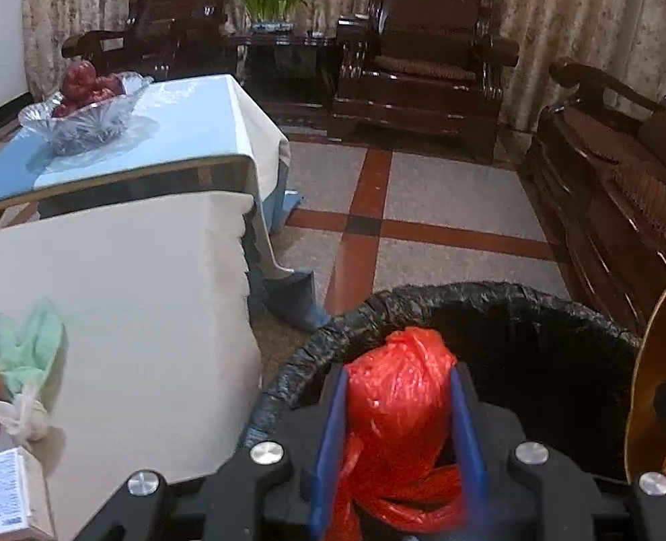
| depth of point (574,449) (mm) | 303 |
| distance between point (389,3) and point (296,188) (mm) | 1377 |
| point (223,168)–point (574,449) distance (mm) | 577 |
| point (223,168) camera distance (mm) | 599 |
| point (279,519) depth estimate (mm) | 65 |
